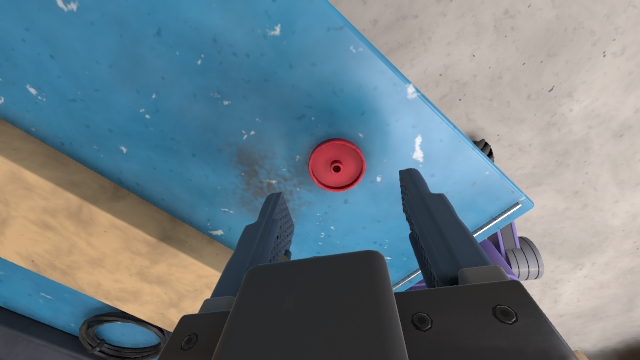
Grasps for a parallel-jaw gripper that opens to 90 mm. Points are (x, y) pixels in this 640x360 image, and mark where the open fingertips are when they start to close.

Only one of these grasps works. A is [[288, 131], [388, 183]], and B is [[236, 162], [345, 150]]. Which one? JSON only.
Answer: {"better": "A", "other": "slips"}

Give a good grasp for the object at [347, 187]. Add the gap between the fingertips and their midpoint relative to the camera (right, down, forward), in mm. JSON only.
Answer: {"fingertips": [[294, 164], [379, 163]], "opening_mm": 63, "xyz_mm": [12, -12, 193]}

